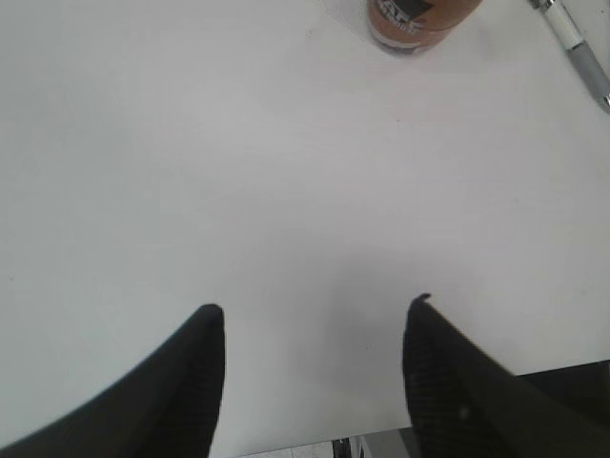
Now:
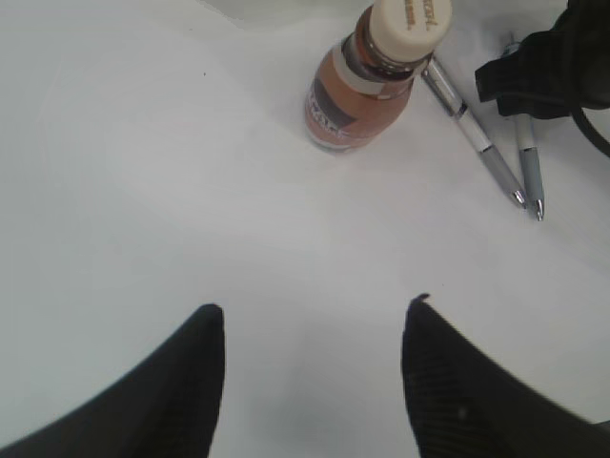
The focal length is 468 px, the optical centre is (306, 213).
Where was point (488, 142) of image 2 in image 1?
[579, 38]
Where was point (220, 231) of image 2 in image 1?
[278, 142]
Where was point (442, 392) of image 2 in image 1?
on the gripper
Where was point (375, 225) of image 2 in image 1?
[443, 135]
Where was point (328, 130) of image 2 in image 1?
[397, 23]
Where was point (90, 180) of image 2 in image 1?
[145, 89]
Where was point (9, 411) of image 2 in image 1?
[83, 313]
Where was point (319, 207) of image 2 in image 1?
[383, 116]
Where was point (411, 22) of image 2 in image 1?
out of view
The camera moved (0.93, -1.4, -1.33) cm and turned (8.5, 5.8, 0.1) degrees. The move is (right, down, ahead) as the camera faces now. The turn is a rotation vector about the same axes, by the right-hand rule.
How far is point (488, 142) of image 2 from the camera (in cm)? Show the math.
Match in image 1: (579, 38)
Lens distortion: small
With the camera's turn undone = (579, 38) rotated by (-8.5, -5.8, -0.1) degrees = (509, 120)
Shift in y = 120 − 142 = -22 px
Pixels from centre = 120 − 213 = -93 px
Depth = (focal length × move down − pixels from centre × move ahead) / shift = (468 × (-1.4) − (-93) × (-1.33)) / (-22) = (-655.2 − 123.69) / (-22) = -778.89 / (-22) = 35.4 cm
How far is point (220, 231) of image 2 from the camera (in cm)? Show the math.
Match in image 1: (278, 142)
Lens distortion: small
With the camera's turn undone = (278, 142) rotated by (-8.5, -5.8, -0.1) degrees = (230, 212)
Shift in y = 212 − 231 = -19 px
Pixels from centre = 212 − 213 = -1 px
Depth = (focal length × move down − pixels from centre × move ahead) / shift = (468 × (-1.4) − (-1) × (-1.33)) / (-19) = (-655.2 − 1.33) / (-19) = -656.53 / (-19) = 34.6 cm
